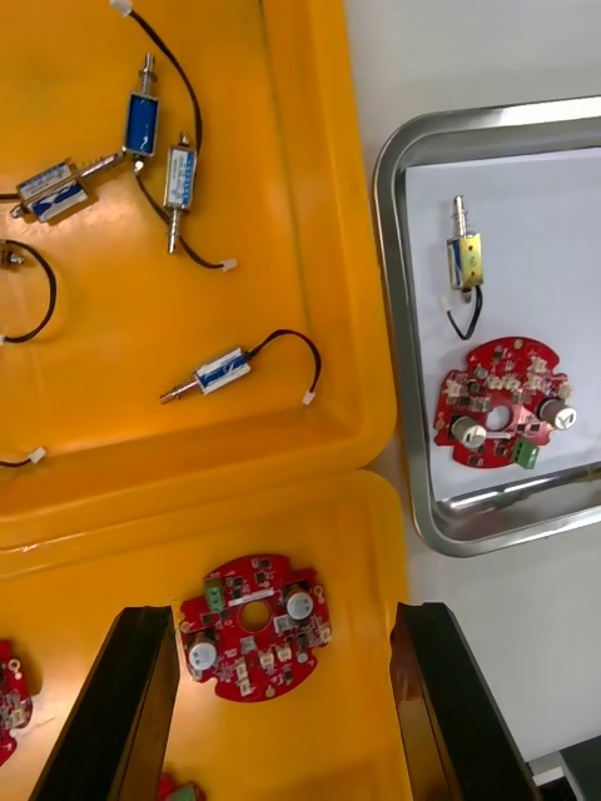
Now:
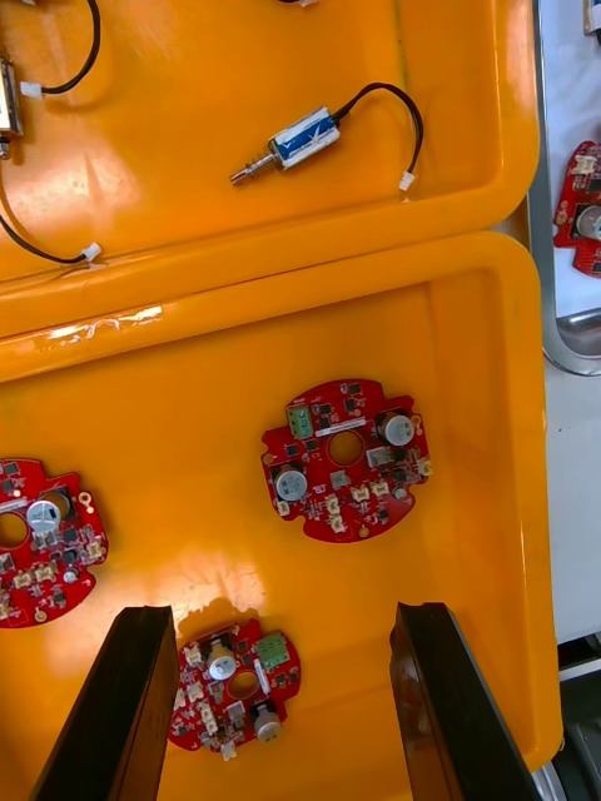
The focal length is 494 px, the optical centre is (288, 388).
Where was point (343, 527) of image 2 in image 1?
[250, 689]
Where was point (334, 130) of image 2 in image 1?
[246, 366]
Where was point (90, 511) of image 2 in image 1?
[18, 676]
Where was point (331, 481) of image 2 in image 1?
[241, 646]
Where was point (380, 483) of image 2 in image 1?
[284, 648]
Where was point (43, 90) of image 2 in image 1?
[7, 339]
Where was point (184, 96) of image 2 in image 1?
[124, 334]
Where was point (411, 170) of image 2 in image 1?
[312, 390]
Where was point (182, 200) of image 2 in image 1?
[118, 413]
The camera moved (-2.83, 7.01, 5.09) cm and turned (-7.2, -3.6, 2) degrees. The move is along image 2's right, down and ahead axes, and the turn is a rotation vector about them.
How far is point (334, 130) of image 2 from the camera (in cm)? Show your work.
Same point in image 1: (246, 366)
Lens distortion: small
Without the rotation = (246, 366) rotated by (7.2, 3.6, -2) degrees = (275, 304)
Parallax in y = 304 - 130 = 174 px
Pixels from centre = 304 - 388 = -84 px
Depth = (focal length · move down - pixels from centre · move ahead) / parallax = (494 · 7.01 - (-84) · 5.09) / 174 = (3462.94 - (-427.56)) / 174 = 3890.5 / 174 = 22.4 cm
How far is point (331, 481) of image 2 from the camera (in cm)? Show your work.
Same point in image 1: (241, 646)
Lens distortion: small
Without the rotation = (241, 646) rotated by (7.2, 3.6, -2) degrees = (281, 572)
Parallax in y = 572 - 481 = 91 px
Pixels from centre = 572 - 388 = 184 px
Depth = (focal length · move down - pixels from centre · move ahead) / parallax = (494 · 7.01 - 184 · 5.09) / 91 = (3462.94 - 936.56) / 91 = 2526.38 / 91 = 27.8 cm
